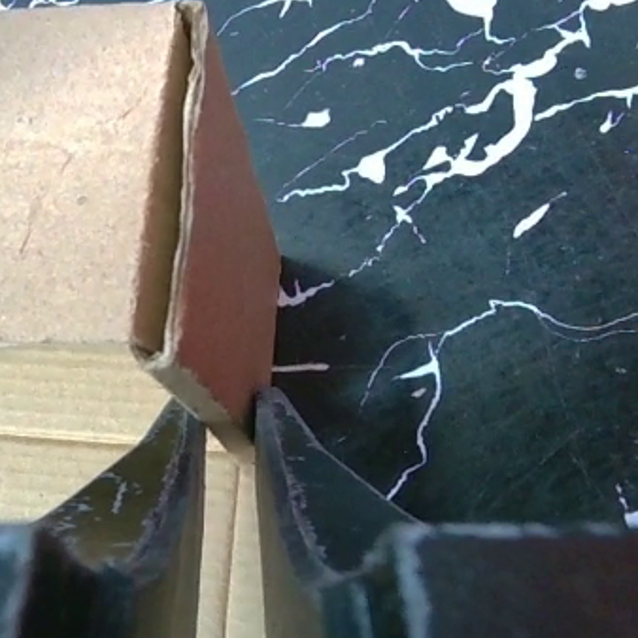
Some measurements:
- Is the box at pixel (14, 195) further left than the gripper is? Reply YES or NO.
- YES
